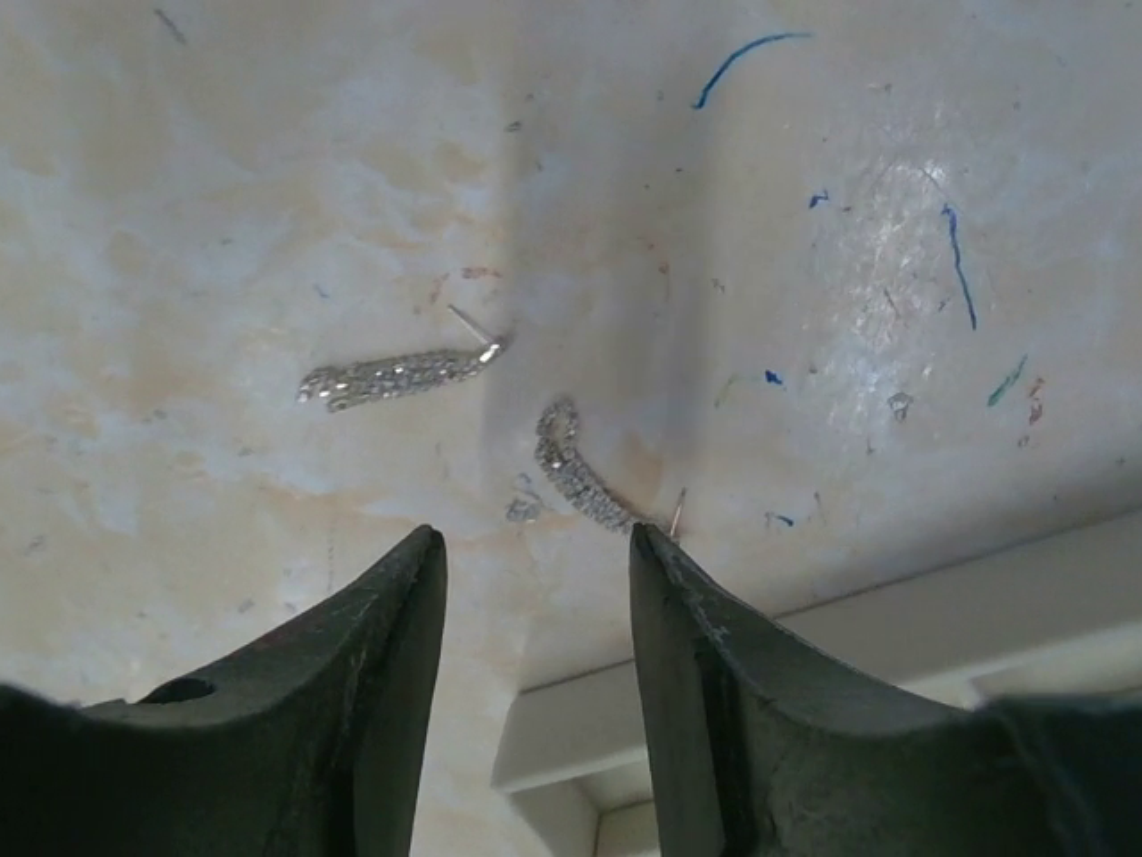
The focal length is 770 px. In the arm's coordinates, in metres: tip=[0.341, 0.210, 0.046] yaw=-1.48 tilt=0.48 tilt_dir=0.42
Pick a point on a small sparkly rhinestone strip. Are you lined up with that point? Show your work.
Small sparkly rhinestone strip: pixel (596, 500)
Spot straight below the gripper: (559, 475)
Error right in the image: about 0.009 m
Error up in the image: about -0.006 m
Image right, in the arm's axes = (cos(yaw), sin(yaw)) = (cos(-1.48), sin(-1.48)) = (0.091, -0.996)
Image up, in the arm's axes = (-sin(yaw), cos(yaw)) = (0.996, 0.091)
Move = error right * image right + error up * image up = 0.009 * (0.091, -0.996) + (-0.006) * (0.996, 0.091) = (-0.005, -0.010) m
New position = tip + move = (0.341, 0.210) + (-0.005, -0.010) = (0.336, 0.200) m
Length of the move = sqrt((-0.005)^2 + (-0.010)^2) = 0.011 m
Lined up (within 0.02 m)? 0.011 < 0.02, so yes
